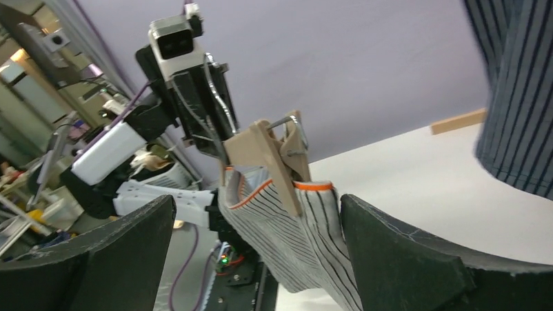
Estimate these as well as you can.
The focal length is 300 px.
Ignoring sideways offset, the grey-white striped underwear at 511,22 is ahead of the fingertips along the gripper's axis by 10.8 cm.
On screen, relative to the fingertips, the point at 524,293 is lower.
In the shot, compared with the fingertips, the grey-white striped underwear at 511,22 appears higher.
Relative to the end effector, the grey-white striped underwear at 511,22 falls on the right.
